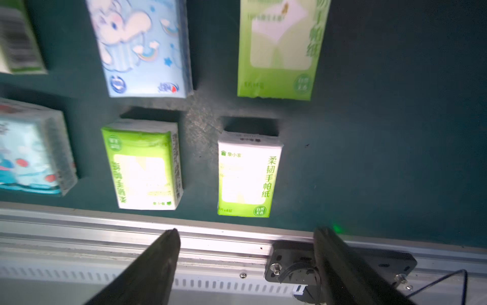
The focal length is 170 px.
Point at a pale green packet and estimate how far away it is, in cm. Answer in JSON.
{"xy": [249, 154], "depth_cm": 13.9}
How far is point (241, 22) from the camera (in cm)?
10.6
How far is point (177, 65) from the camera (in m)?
0.12
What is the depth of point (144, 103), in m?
0.15
